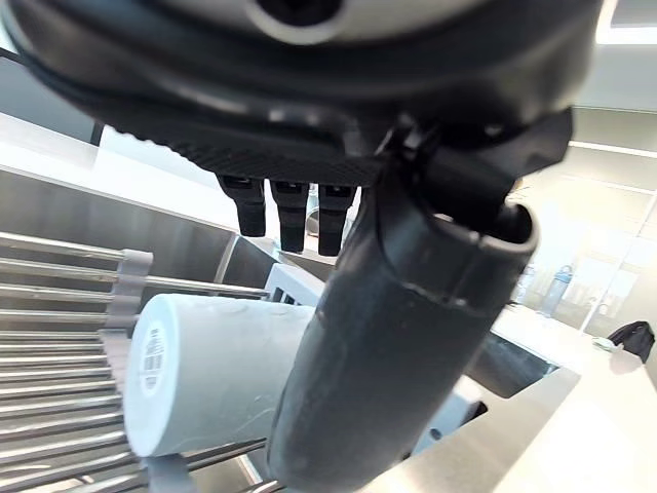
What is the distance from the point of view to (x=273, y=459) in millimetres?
85

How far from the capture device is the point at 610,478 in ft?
0.500

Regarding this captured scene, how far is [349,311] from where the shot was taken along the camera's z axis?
6.4cm

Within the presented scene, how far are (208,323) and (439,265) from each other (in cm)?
13.7

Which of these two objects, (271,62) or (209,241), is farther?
(209,241)

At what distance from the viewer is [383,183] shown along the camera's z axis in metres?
0.062

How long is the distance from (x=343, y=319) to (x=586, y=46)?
5.9 centimetres

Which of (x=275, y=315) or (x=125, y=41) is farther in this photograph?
(x=275, y=315)

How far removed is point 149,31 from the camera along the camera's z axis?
40 mm

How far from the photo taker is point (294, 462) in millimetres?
79

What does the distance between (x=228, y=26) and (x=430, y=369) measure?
0.065m

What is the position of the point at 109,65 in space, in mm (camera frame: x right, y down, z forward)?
(-32, -27, 43)

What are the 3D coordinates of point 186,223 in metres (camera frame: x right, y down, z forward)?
(-0.209, -0.049, 0.419)

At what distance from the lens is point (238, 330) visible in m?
0.163

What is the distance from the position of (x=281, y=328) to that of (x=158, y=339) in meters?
0.062

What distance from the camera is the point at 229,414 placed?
0.145m

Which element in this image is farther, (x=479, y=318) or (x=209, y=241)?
(x=209, y=241)
